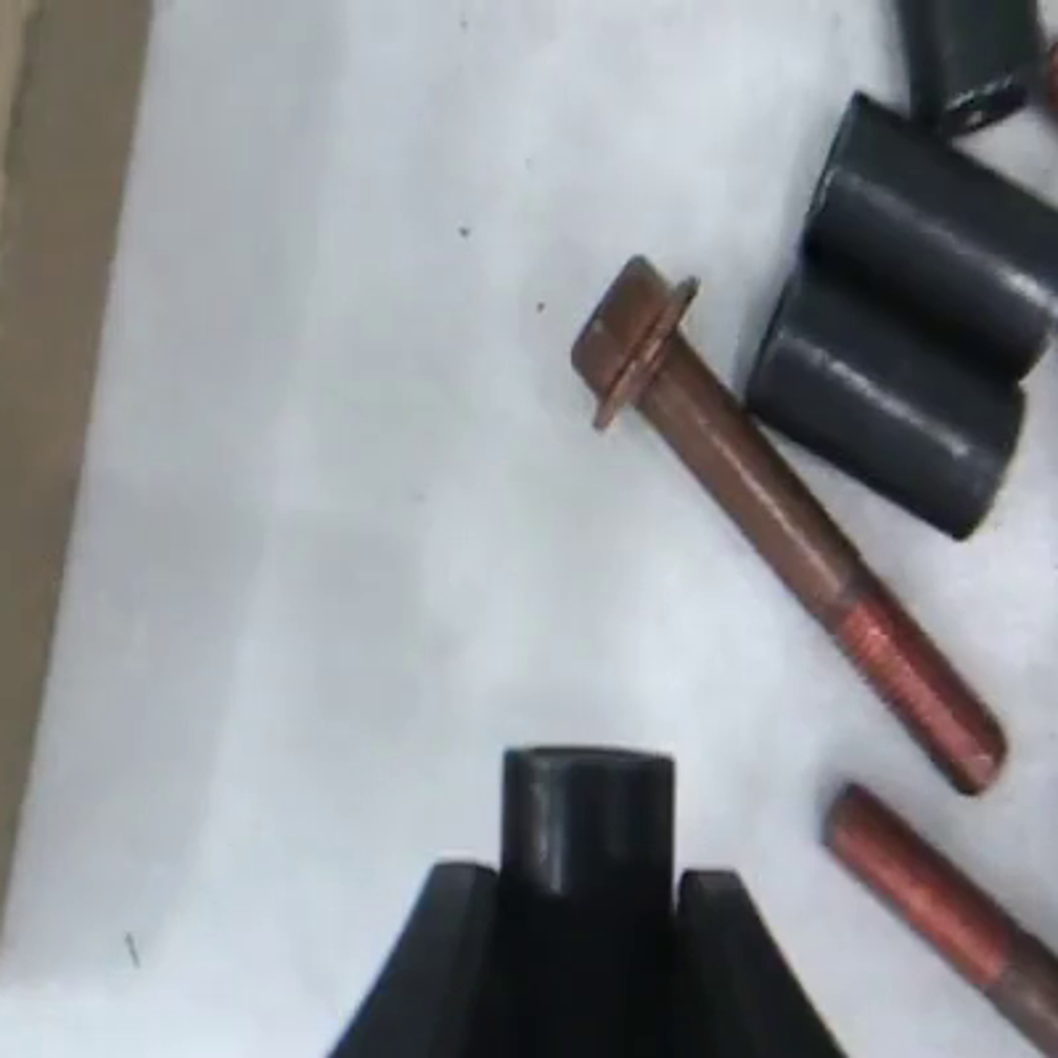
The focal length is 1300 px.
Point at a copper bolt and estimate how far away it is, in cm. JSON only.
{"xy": [633, 355], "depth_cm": 18.6}
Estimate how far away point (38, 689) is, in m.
0.21
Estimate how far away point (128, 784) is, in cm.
21.4
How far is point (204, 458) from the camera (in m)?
0.21
